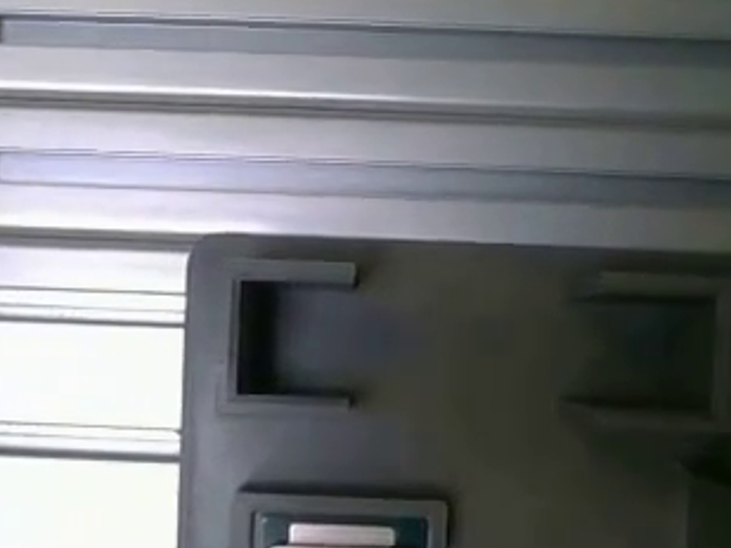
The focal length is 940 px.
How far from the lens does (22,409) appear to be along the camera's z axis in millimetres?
267

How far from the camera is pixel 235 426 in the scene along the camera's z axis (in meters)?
0.261

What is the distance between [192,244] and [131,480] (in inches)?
2.81

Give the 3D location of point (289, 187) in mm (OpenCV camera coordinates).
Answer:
(-22, -24, 273)

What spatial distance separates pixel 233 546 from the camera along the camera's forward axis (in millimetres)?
253

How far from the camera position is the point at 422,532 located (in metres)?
0.250

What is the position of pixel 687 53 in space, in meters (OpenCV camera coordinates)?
(0.092, -0.063, 0.278)

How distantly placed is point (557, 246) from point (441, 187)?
1.46 inches

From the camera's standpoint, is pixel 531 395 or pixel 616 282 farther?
pixel 531 395

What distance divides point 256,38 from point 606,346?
0.436 feet

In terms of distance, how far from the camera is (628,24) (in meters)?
0.278

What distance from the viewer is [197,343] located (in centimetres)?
26.3

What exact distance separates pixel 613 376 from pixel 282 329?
9.4cm

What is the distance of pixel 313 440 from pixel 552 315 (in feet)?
0.249

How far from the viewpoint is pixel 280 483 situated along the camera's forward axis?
0.850 feet

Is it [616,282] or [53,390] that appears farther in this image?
[53,390]

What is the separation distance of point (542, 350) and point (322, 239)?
0.070 metres

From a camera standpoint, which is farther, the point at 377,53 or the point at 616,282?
the point at 377,53

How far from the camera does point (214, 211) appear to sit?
0.271 meters

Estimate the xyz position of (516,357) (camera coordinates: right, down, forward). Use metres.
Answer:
(0.042, 0.024, 0.265)

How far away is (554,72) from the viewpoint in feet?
0.907
